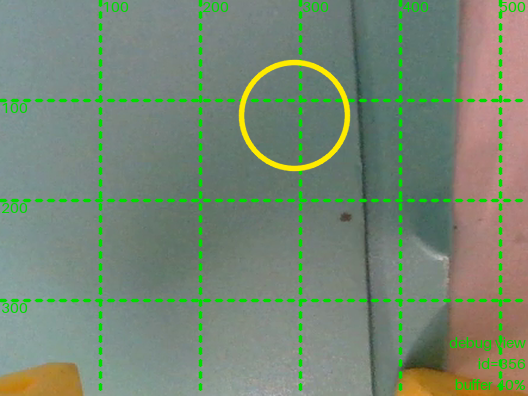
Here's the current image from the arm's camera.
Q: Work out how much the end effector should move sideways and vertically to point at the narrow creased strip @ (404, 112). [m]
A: Right by 0.022 m, up by 0.056 m.
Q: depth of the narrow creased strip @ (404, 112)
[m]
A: 0.065 m.
